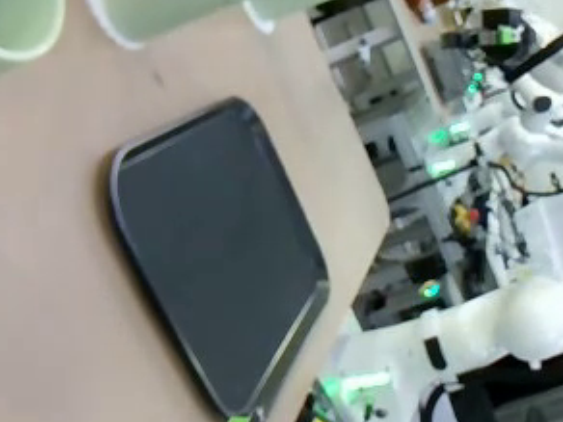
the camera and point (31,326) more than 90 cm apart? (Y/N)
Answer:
N
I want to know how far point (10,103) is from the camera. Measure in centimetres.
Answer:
49.1 cm
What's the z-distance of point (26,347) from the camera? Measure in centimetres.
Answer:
44.7 cm
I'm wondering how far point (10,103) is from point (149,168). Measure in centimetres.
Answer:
14.9 cm
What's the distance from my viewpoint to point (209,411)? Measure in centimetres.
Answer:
58.3 cm
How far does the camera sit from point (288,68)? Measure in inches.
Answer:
40.5 in
